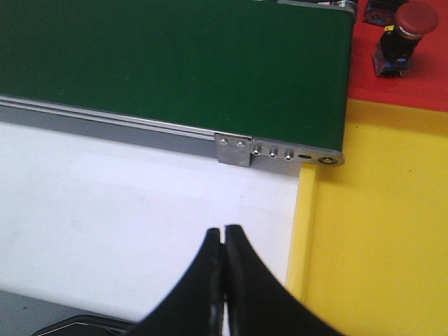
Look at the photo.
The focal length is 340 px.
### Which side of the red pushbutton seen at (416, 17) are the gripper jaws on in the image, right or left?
left

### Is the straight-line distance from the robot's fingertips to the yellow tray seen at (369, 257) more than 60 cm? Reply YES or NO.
NO

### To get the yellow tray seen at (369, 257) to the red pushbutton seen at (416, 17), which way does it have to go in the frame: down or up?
up

